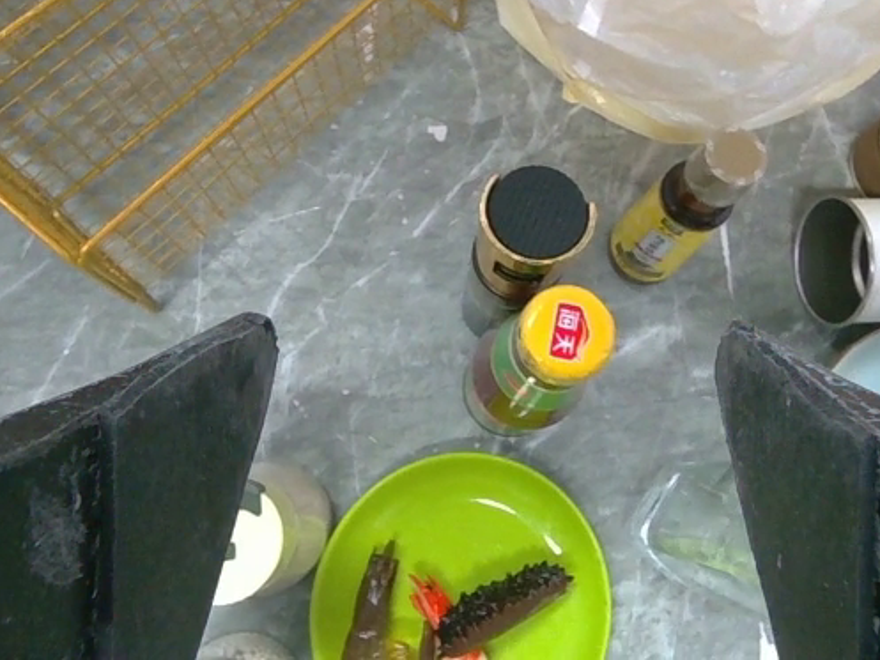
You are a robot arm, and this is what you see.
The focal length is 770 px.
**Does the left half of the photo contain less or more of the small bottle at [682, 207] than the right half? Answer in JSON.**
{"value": "less"}

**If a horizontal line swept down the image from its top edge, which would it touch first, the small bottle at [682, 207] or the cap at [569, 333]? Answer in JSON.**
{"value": "the small bottle"}

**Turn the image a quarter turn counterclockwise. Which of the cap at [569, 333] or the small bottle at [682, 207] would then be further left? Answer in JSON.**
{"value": "the small bottle"}

